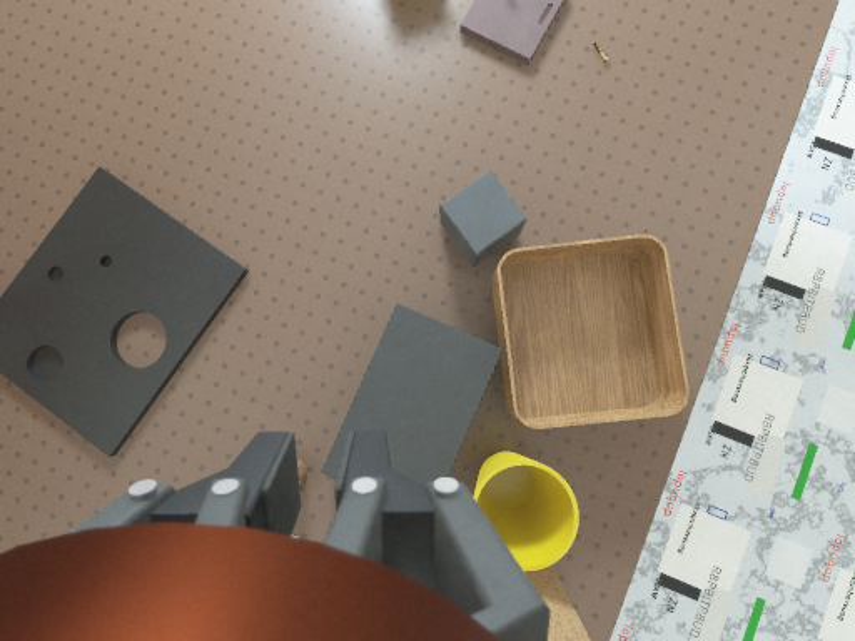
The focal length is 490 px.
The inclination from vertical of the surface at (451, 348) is 90°.
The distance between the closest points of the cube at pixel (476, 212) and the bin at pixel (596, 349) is 13 mm.
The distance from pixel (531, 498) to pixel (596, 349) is 137 mm.
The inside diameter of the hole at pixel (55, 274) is 15 mm.
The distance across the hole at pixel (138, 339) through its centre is 51 mm.
